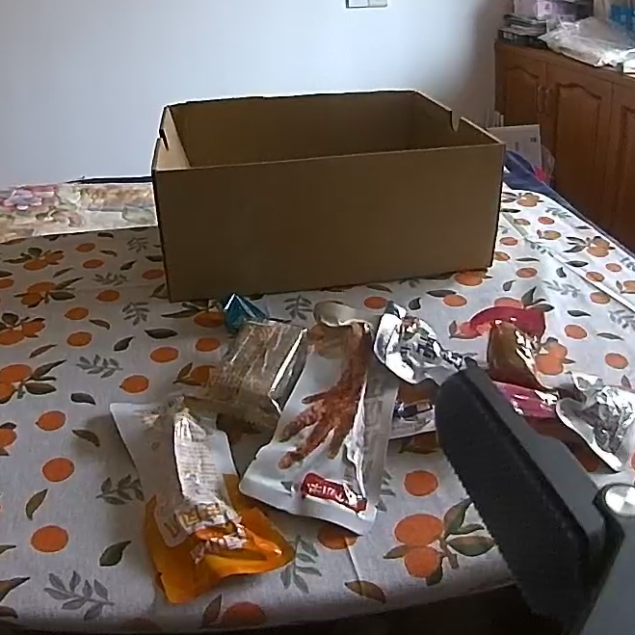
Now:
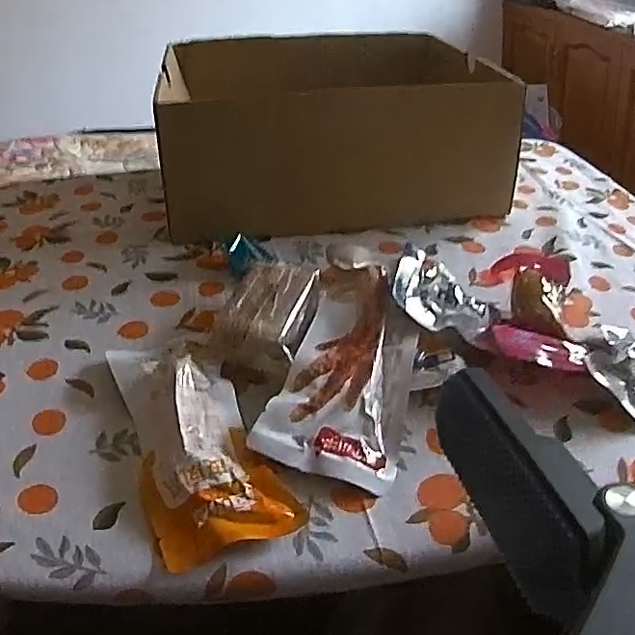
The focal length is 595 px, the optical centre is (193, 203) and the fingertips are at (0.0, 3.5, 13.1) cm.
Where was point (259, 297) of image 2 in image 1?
[251, 354]
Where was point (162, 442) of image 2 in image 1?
[162, 488]
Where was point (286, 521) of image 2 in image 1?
[275, 558]
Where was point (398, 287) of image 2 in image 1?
[379, 344]
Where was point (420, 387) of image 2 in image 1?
[399, 435]
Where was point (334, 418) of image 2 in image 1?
[319, 465]
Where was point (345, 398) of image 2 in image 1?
[329, 446]
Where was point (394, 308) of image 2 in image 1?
[376, 363]
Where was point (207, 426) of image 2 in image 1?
[203, 473]
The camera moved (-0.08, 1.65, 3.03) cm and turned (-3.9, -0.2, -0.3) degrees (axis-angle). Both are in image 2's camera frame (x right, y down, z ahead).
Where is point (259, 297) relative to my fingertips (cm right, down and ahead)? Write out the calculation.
Same point in image 1: (251, 354)
Lens distortion: too large to triangulate
Depth ~ 35.1 cm
Right of the camera = (x - centre x) * depth / focal length = (259 - 193) * 35.1 / 595 = 3.9 cm
Down from the camera = (y - centre y) * depth / focal length = (297 - 203) * 35.1 / 595 = 5.5 cm
From the fingertips = (right, down, depth) - fingertips = (3.9, 5.5, 35.1) - (0.0, 3.5, 13.1) = (3.9, 2.0, 22.0) cm
Between the fingers? no
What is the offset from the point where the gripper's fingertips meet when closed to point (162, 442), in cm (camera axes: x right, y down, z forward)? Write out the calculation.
Same point in image 1: (162, 488)
Lens distortion: too large to triangulate
Depth ~ 27.9 cm
Right of the camera ~ -1.5 cm
Down from the camera ~ 11.9 cm
From the fingertips = (right, down, depth) - fingertips = (-1.5, 11.9, 27.9) - (0.0, 3.5, 13.1) = (-1.5, 8.4, 14.8) cm
Between the fingers? no
